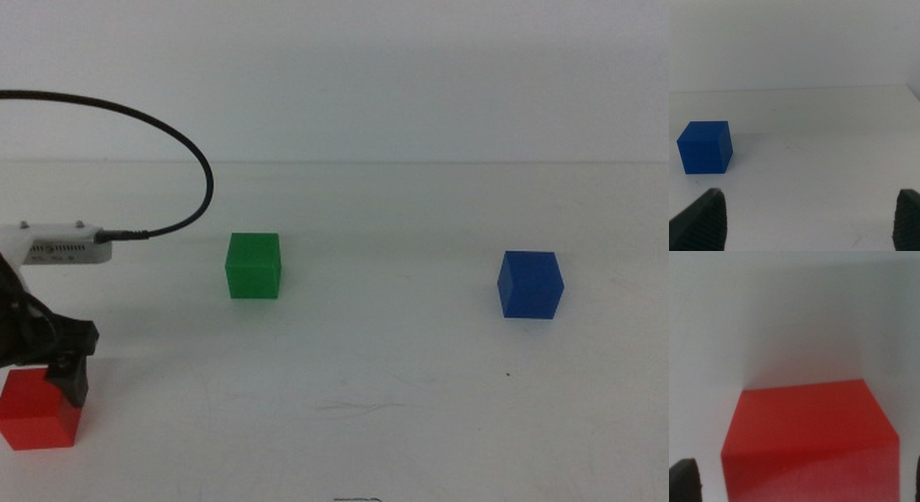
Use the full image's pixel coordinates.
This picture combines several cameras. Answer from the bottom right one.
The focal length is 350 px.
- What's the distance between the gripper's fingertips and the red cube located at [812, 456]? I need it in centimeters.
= 2.8
